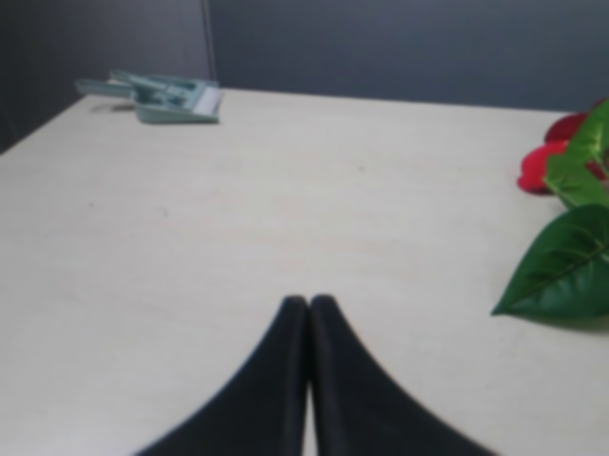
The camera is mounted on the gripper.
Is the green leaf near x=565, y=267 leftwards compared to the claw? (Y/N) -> N
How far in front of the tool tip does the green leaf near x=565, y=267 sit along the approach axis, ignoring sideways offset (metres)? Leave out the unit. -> 0.198
